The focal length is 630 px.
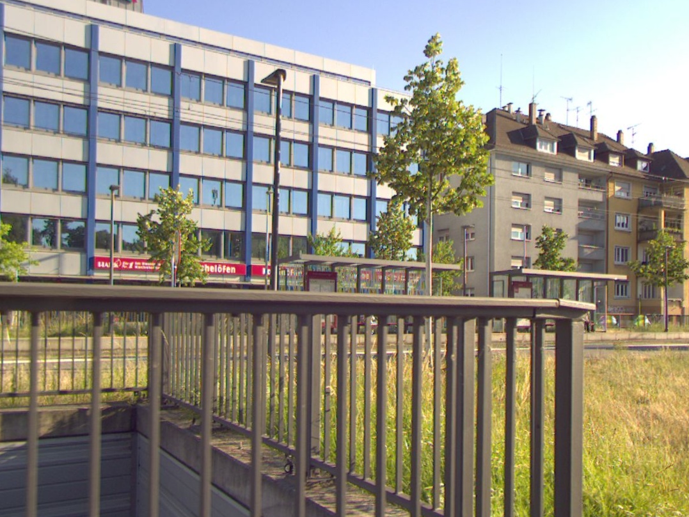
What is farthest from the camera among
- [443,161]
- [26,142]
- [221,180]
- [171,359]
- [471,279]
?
[471,279]

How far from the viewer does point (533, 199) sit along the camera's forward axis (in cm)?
5866

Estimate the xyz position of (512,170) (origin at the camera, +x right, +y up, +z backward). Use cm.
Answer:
(1502, 754, -5765)

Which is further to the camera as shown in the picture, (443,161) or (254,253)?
(254,253)

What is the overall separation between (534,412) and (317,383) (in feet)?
15.3

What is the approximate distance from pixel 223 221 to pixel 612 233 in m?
41.7

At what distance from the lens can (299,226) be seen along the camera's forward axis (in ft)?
149

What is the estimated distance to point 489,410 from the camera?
7.25 meters

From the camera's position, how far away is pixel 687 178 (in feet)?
222

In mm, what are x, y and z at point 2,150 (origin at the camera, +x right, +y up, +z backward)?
(-19577, 5928, -35858)

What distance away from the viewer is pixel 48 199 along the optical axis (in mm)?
36793

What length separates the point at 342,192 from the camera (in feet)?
158

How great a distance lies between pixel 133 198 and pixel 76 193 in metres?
3.36

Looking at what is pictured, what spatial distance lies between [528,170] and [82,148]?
38660 mm

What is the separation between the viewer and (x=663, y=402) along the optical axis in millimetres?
7877

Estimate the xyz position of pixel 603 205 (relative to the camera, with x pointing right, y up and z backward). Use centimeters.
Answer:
(2588, 507, -6420)

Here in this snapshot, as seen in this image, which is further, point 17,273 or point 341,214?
point 341,214

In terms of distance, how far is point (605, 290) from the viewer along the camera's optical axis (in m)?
63.9

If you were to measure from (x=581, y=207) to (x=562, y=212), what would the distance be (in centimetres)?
474

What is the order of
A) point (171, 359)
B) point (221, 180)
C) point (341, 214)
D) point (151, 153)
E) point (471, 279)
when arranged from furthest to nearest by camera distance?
point (471, 279) > point (341, 214) > point (221, 180) > point (151, 153) > point (171, 359)

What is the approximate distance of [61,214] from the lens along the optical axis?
122ft

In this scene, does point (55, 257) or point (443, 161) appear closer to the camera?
point (443, 161)

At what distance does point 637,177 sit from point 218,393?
7076 centimetres
